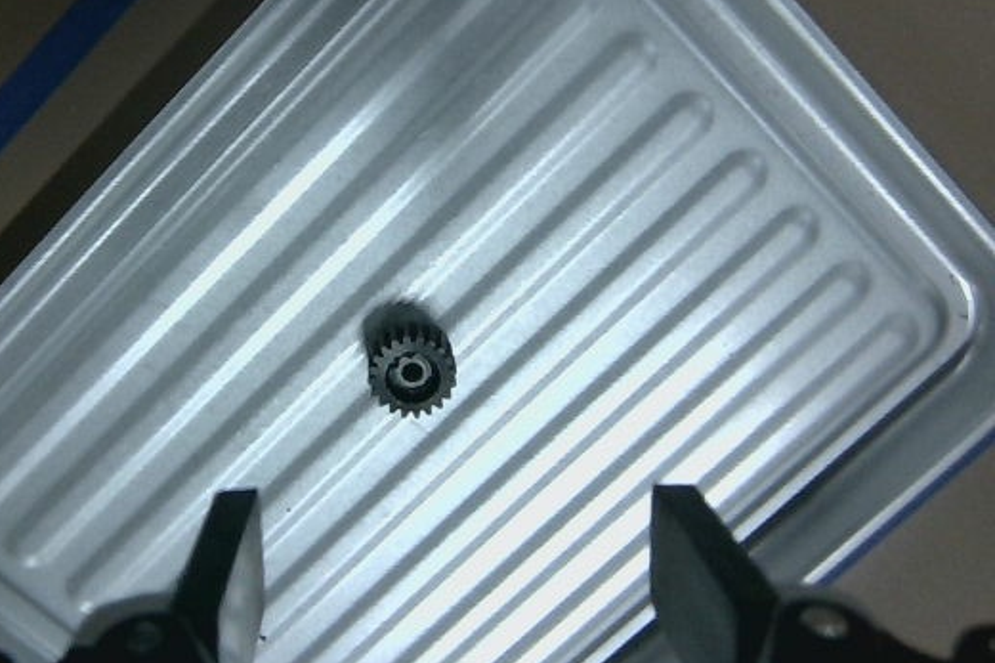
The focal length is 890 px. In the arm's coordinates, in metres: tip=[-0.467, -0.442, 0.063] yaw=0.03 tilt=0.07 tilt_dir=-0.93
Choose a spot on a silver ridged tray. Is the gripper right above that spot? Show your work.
Silver ridged tray: at (669, 39)
Going straight down, the gripper lands at: (426, 403)
Gap right in the image ≈ 0.061 m
Gap up in the image ≈ 0.087 m
Image right, in the arm's axes = (cos(yaw), sin(yaw)) = (cos(0.03), sin(0.03)) = (1.000, 0.030)
Image up, in the arm's axes = (-sin(yaw), cos(yaw)) = (-0.030, 1.000)
Move = gap right * image right + gap up * image up = 0.061 * (1.000, 0.030) + 0.087 * (-0.030, 1.000) = (0.058, 0.089) m
Target = tip + move = (-0.467, -0.442) + (0.058, 0.089) = (-0.409, -0.353) m
Distance to move = sqrt(0.058^2 + 0.089^2) = 0.106 m
Lined up (within 0.02 m)? 0.106 >= 0.02, so no
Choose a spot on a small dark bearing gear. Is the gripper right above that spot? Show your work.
Small dark bearing gear: at (407, 373)
Going straight down, the gripper lands at: (426, 403)
Gap right in the image ≈ -0.005 m
Gap up in the image ≈ 0.006 m
Image right, in the arm's axes = (cos(yaw), sin(yaw)) = (cos(0.03), sin(0.03)) = (1.000, 0.030)
Image up, in the arm's axes = (-sin(yaw), cos(yaw)) = (-0.030, 1.000)
Move = gap right * image right + gap up * image up = -0.005 * (1.000, 0.030) + 0.006 * (-0.030, 1.000) = (-0.005, 0.006) m
Target = tip + move = (-0.467, -0.442) + (-0.005, 0.006) = (-0.472, -0.436) m
Distance to move = sqrt((-0.005)^2 + 0.006^2) = 0.008 m
Lined up (within 0.02 m)? 0.008 < 0.02, so yes
